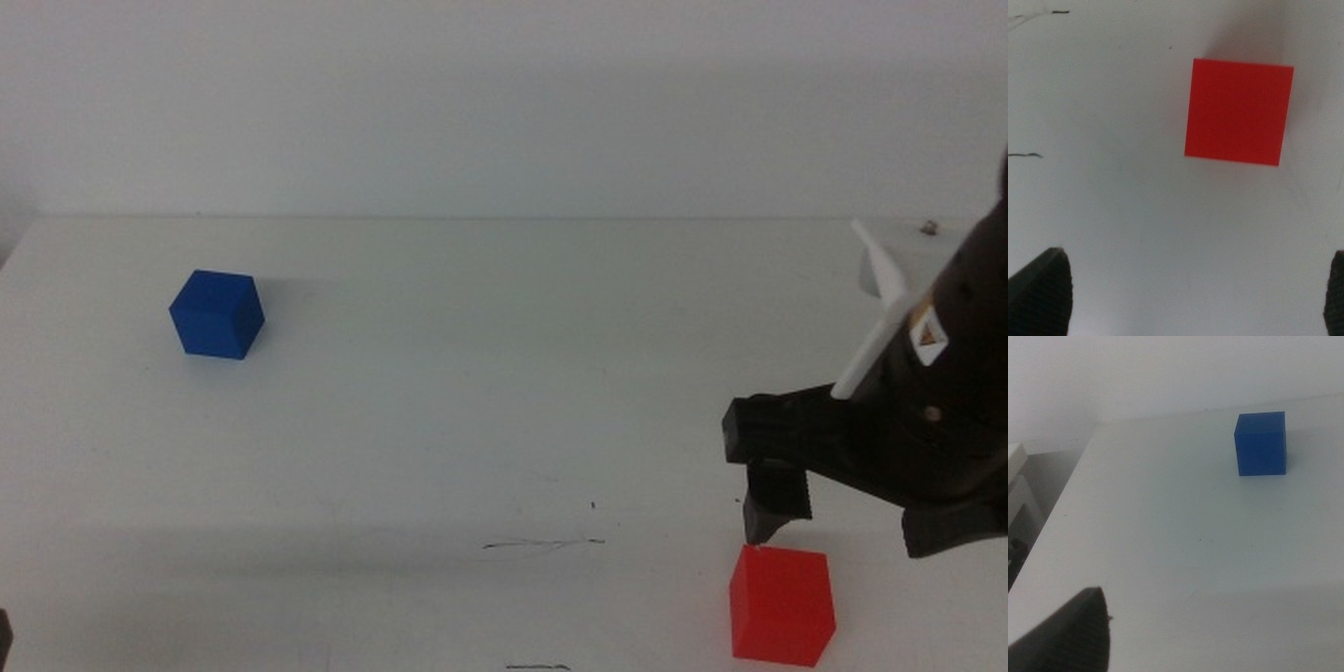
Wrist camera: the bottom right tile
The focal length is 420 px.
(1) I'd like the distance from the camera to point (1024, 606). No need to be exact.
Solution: about 13 in
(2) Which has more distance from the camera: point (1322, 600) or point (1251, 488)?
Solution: point (1251, 488)
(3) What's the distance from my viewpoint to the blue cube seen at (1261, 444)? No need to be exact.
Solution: about 16 in
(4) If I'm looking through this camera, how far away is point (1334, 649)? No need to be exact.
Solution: about 10 in
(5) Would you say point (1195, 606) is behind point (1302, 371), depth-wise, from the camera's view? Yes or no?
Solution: no
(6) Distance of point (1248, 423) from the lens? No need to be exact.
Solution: about 17 in
